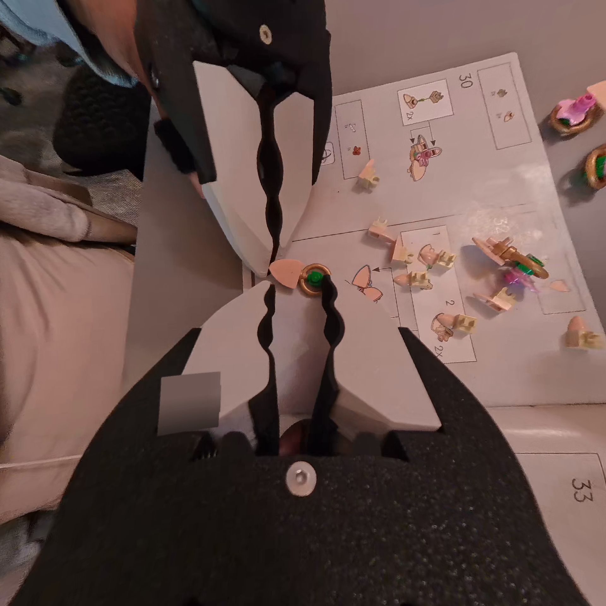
**Distance of the spot at (68,342) relative to the petal near (284,272)? Reply in plain English.**
Between the petal near (284,272) and the spot at (68,342), the distance is 195 mm.

**Give the depth of the petal near (284,272) relative to the camera. Reply in plain English.**
From the lens, the petal near (284,272) is about 147 mm away.

**Work out whether the spot at (526,336) or the spot at (112,194) is the more distant one. Reply in plain English.**
Given the spot at (526,336) and the spot at (112,194), the farther one from the lens is the spot at (112,194).

